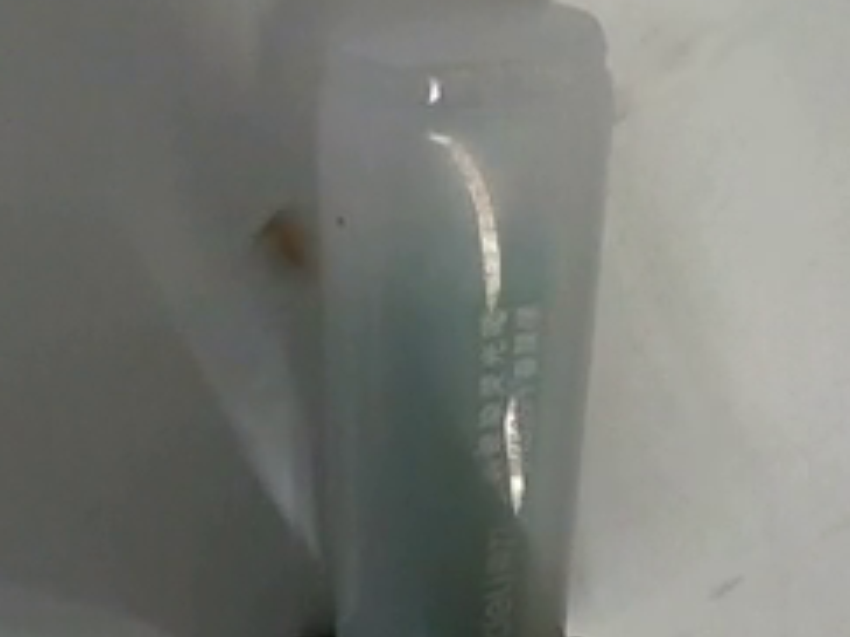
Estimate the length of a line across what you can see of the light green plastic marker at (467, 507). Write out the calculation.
Real span ≈ 2.4 cm
Edges: (327, 507), (575, 507)
Span in pixels = 575 - 327 = 248 px
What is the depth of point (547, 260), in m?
0.116
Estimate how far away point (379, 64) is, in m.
0.107
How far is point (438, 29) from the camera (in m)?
0.108
